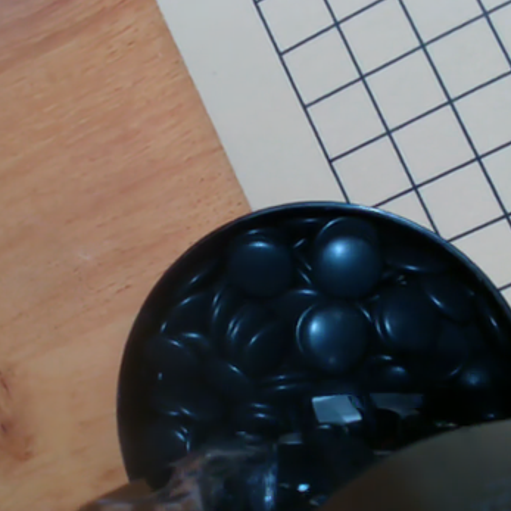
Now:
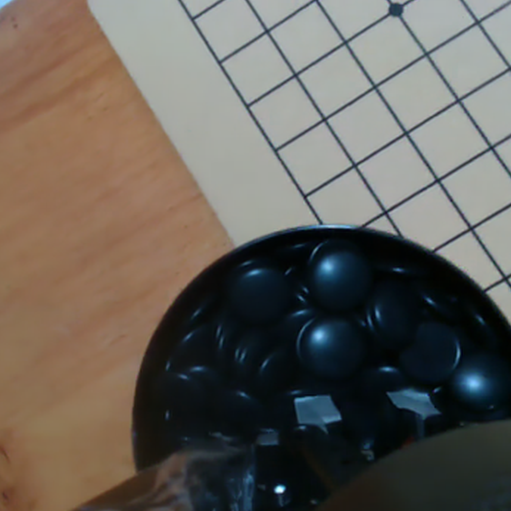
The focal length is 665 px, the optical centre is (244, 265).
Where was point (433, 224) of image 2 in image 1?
[466, 206]
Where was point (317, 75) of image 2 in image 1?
[360, 26]
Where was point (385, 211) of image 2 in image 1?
[414, 186]
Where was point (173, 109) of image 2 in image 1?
[201, 51]
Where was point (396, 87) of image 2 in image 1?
[447, 48]
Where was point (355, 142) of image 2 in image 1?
[393, 106]
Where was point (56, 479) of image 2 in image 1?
[53, 418]
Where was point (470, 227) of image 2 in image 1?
[506, 214]
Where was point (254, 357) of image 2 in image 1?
[246, 331]
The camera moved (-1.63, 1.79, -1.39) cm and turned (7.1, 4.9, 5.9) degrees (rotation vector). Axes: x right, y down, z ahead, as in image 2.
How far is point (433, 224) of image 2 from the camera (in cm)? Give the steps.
Match in image 1: (466, 206)
Lens distortion: small
With the camera's turn undone = (466, 206) rotated by (-7.1, -4.9, -5.9) degrees = (401, 270)
Shift in y = 270 − 224 = 46 px
Pixels from centre = 270 − 265 = 5 px
Depth = (focal length × move down − pixels from centre × move ahead) / shift = (665 × 1.79 − 5 × (-1.39)) / 46 = (1190.35 − (-6.95)) / 46 = 1197.3 / 46 = 26.0 cm
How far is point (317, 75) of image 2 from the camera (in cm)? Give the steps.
Match in image 1: (360, 26)
Lens distortion: small
With the camera's turn undone = (360, 26) rotated by (-7.1, -4.9, -5.9) degrees = (279, 110)
Shift in x = 279 − 317 = -38 px
Pixels from centre = 279 − 244 = 35 px
Depth = (focal length × move right − pixels from centre × move ahead) / shift = (665 × (-1.63) − 35 × (-1.39)) / (-38) = (-1083.95 − (-48.65)) / (-38) = -1035.3 / (-38) = 27.2 cm
